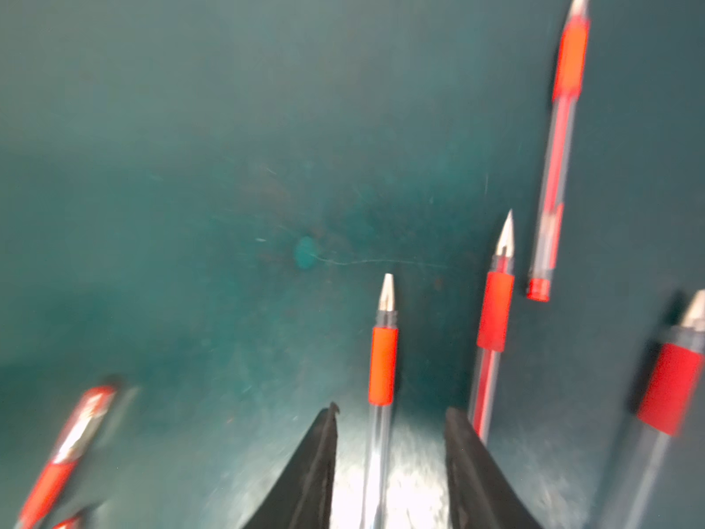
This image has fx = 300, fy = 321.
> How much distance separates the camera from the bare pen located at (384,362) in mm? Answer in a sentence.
The z-distance from the camera to the bare pen located at (384,362) is 129 mm.
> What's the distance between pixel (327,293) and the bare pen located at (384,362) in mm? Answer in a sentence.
The straight-line distance between pixel (327,293) and the bare pen located at (384,362) is 42 mm.
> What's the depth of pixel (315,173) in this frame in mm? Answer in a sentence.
Seen from the camera, pixel (315,173) lies at a depth of 159 mm.
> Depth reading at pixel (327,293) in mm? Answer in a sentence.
Seen from the camera, pixel (327,293) lies at a depth of 149 mm.
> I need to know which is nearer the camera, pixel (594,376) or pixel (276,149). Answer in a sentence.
The nearer to the camera, of pixel (594,376) and pixel (276,149), is pixel (594,376).
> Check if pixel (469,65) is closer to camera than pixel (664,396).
No.
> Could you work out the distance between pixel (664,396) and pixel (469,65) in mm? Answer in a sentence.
The segment joining pixel (664,396) and pixel (469,65) has a length of 158 mm.
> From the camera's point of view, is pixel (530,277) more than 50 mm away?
Yes.
